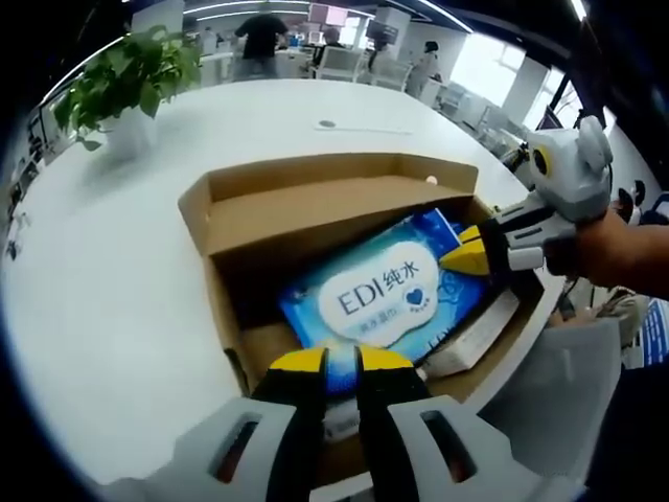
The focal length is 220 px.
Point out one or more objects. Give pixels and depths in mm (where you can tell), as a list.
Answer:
- open shoe box [314,209]: 189 mm
- plant [130,74]

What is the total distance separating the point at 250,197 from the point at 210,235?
0.364ft

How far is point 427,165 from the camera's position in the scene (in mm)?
305

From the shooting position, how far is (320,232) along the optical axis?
0.543 feet

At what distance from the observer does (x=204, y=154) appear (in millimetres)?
326

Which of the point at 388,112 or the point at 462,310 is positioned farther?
the point at 388,112

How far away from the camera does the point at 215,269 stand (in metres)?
0.128

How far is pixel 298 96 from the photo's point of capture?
589 mm

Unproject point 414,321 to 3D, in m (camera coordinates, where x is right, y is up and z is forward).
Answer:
(0.056, -0.056, 0.159)

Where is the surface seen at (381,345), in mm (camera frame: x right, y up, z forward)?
(28, -70, 148)

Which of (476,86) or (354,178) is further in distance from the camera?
(476,86)

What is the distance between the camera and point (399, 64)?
217.9 centimetres

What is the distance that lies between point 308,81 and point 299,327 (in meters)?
1.028

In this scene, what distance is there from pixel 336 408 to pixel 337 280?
0.102m

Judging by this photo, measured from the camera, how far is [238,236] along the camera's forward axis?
0.472 ft

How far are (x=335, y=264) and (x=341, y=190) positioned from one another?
10.6 cm

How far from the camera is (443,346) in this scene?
16.1cm
